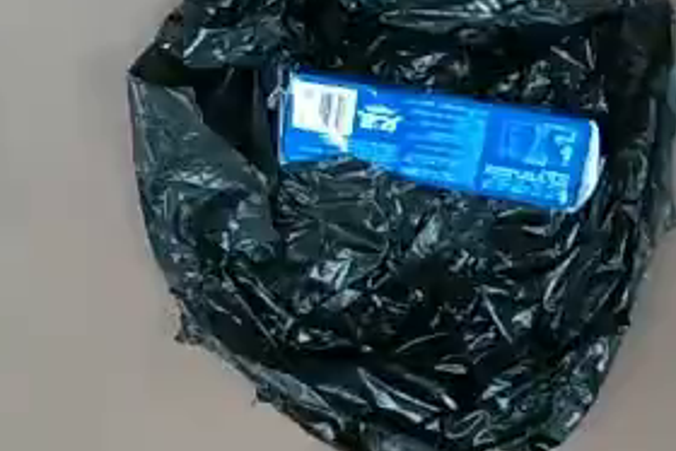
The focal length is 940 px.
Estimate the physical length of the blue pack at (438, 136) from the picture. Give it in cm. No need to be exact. Roughly 19 cm.
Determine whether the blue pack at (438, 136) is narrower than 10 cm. Yes.
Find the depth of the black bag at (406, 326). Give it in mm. Roughly 628 mm.
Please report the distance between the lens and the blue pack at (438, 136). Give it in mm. Roughly 533 mm.
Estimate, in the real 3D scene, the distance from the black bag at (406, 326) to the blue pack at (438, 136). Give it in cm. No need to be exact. Roughly 16 cm.
